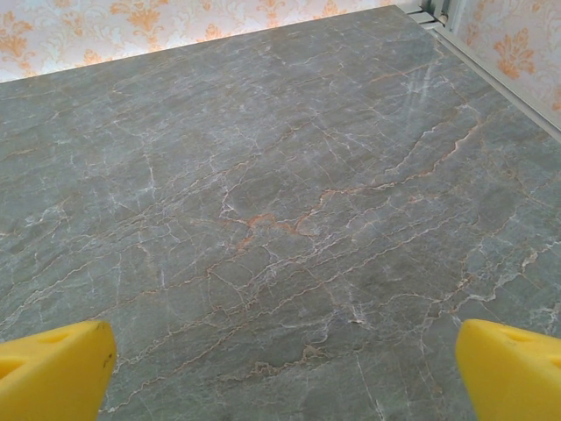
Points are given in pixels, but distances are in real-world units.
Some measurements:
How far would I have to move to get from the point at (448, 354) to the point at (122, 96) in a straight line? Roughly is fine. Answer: The distance is about 32 cm.
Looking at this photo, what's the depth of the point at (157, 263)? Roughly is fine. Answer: About 20 cm from the camera.
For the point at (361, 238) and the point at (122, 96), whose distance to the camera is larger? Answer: It would be the point at (122, 96).
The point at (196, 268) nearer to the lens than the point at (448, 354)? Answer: No.
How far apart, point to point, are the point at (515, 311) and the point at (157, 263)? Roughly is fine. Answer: Looks like 19 cm.
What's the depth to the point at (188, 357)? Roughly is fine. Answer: The camera is 16 cm from the point at (188, 357).
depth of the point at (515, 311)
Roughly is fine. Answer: Its depth is about 16 cm.
